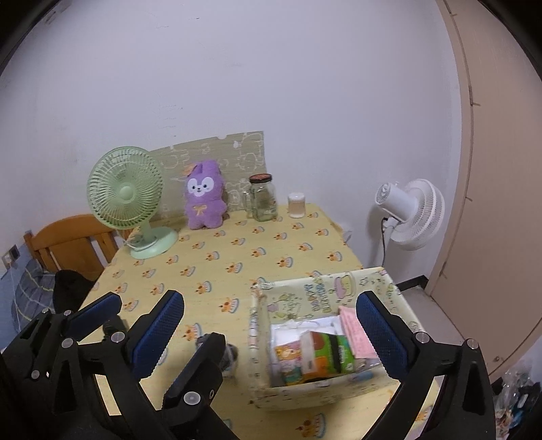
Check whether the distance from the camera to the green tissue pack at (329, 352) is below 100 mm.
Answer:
No
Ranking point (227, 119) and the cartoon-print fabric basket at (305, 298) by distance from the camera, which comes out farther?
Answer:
point (227, 119)
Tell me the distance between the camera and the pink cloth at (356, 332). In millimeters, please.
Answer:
242
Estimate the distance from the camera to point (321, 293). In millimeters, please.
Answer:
287
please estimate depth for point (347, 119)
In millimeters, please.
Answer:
657
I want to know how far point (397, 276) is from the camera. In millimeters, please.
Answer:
1107
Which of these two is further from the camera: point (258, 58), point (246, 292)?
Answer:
point (258, 58)
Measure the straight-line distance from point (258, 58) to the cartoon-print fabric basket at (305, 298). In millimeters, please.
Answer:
728
